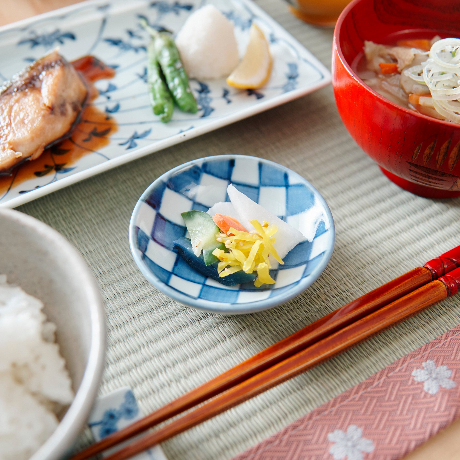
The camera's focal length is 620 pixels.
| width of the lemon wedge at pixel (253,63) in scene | 0.7 inches |
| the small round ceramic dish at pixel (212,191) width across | 3.8 inches |
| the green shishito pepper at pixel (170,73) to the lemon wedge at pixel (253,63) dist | 2.0 inches |
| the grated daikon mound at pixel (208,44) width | 1.8 inches |
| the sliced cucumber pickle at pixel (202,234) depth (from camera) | 11.3 inches |
